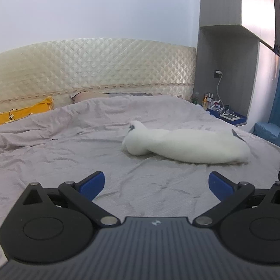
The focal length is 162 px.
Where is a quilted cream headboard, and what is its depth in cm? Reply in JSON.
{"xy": [88, 69], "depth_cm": 101.5}
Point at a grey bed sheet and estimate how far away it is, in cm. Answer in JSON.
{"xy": [71, 138], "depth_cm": 69.3}
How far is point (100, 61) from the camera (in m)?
1.036
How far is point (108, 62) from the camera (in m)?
1.067
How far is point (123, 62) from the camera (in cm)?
111.7
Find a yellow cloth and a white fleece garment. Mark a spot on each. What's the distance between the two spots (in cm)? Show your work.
Yellow cloth: at (21, 114), depth ≈ 77.3 cm
White fleece garment: at (187, 144), depth ≈ 57.3 cm
Difference across the image ≈ 100.6 cm
Depth difference = 77.3 - 57.3 = 20.0 cm
Total distance = √(difference across the image² + depth difference²) = √(100.6² + 20.0²) = 102.6 cm
